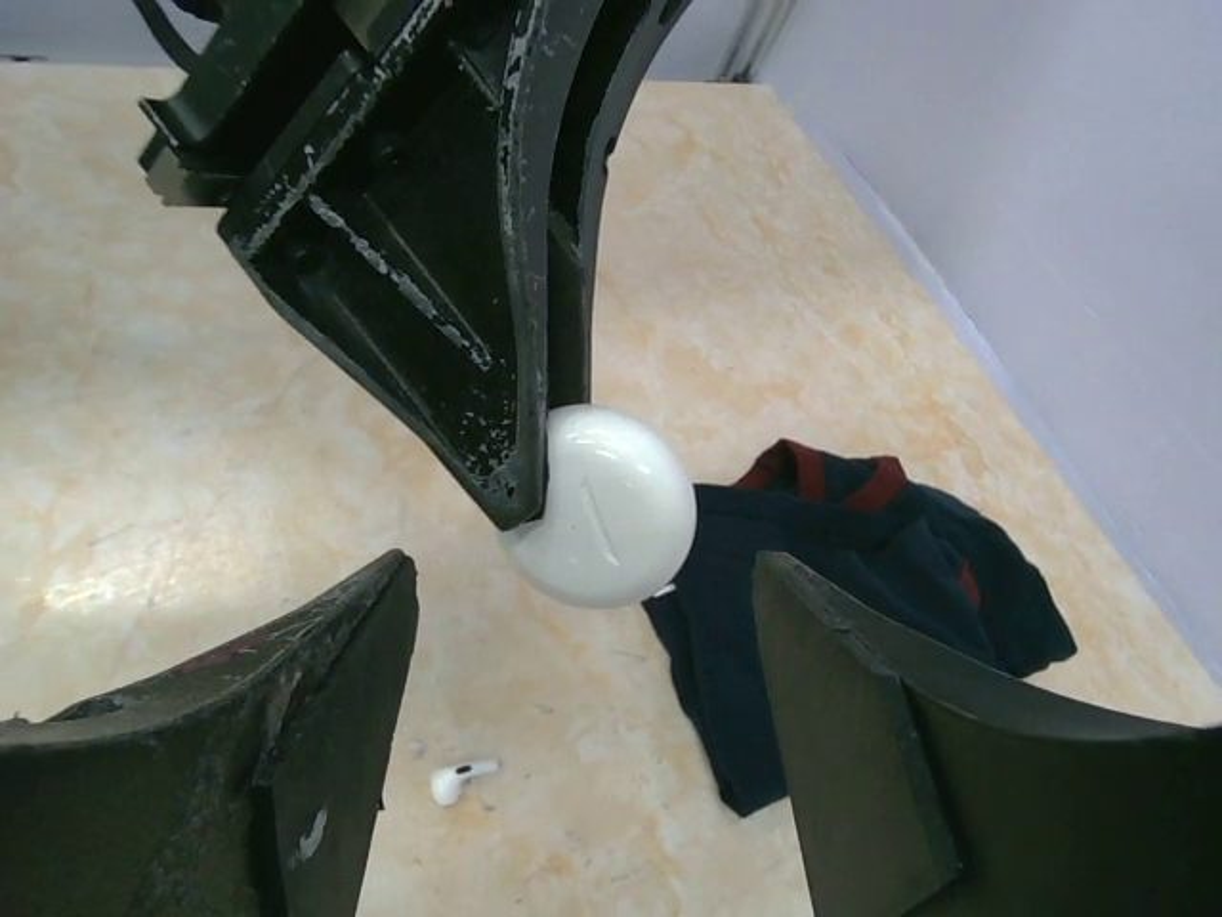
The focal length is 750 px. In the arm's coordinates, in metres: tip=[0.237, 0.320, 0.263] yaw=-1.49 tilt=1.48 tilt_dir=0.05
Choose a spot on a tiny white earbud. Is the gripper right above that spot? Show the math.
Tiny white earbud: at (447, 782)
Going straight down, the gripper lands at: (425, 800)
Gap right in the image ≈ 0.007 m
Gap up in the image ≈ 0.005 m
Image right, in the arm's axes = (cos(yaw), sin(yaw)) = (cos(-1.49), sin(-1.49)) = (0.081, -0.997)
Image up, in the arm's axes = (-sin(yaw), cos(yaw)) = (0.997, 0.081)
Move = gap right * image right + gap up * image up = 0.007 * (0.081, -0.997) + 0.005 * (0.997, 0.081) = (0.006, -0.007) m
New position = tip + move = (0.237, 0.320) + (0.006, -0.007) = (0.243, 0.313) m
Distance to move = sqrt(0.006^2 + (-0.007)^2) = 0.009 m
Lined up (within 0.02 m)? 0.009 < 0.02, so yes
